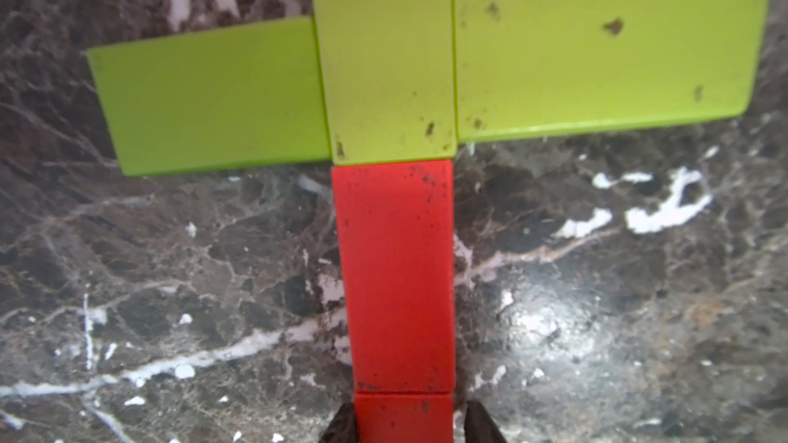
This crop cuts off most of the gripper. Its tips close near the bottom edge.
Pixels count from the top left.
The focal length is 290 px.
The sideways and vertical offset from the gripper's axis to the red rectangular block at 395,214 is 0.1 inches to the left and 2.5 inches up.
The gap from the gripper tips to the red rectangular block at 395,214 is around 2.5 inches.
